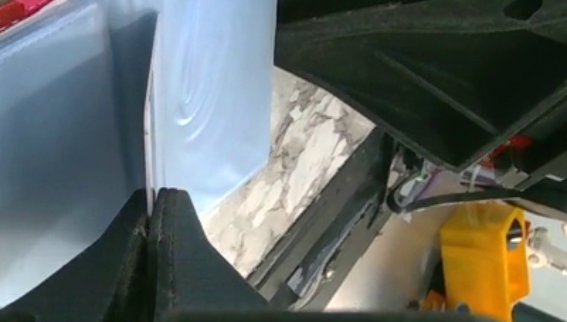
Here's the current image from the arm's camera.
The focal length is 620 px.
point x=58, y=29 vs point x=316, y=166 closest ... point x=58, y=29
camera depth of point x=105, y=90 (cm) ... 14.4
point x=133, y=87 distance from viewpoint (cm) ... 15.2
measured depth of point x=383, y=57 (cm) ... 20.2
